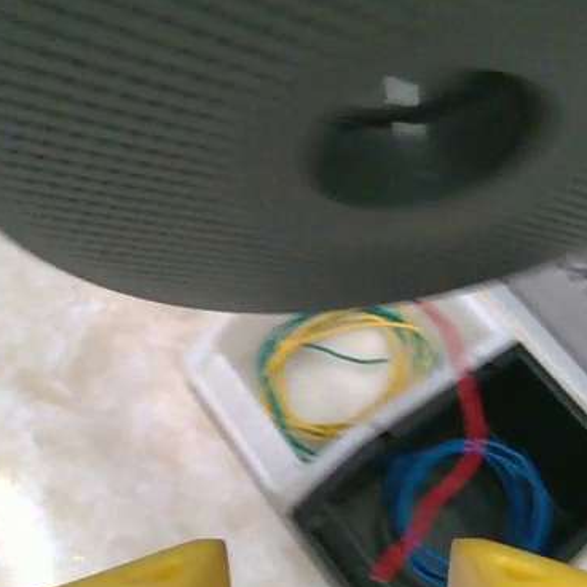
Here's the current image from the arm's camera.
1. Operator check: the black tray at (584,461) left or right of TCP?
right
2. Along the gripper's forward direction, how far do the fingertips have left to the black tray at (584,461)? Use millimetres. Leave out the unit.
253
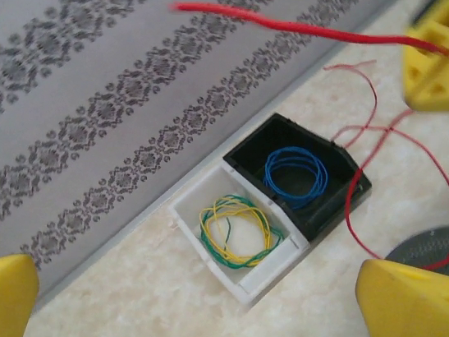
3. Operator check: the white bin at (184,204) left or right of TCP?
left
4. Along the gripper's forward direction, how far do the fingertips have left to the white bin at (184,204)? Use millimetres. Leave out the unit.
363
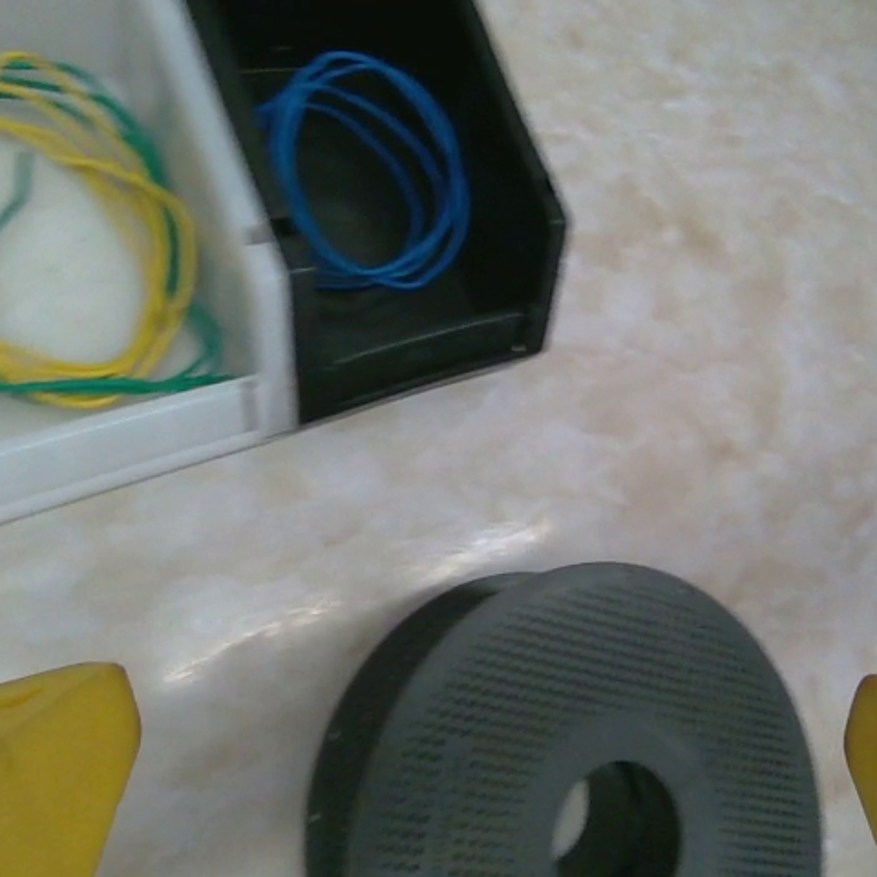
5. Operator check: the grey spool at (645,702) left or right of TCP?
right
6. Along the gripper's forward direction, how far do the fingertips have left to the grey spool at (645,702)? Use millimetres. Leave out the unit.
131
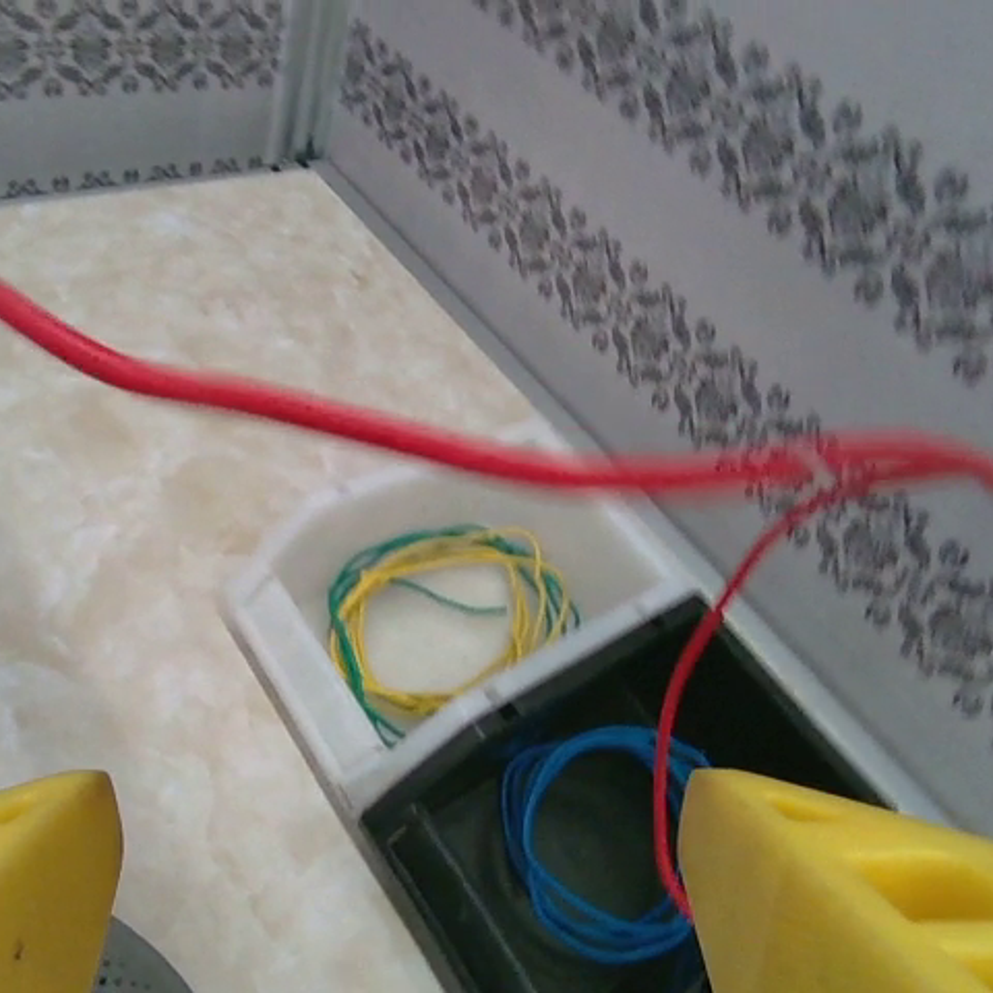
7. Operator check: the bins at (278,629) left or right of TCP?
left
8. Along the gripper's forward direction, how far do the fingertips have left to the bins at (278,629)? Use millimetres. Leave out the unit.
233
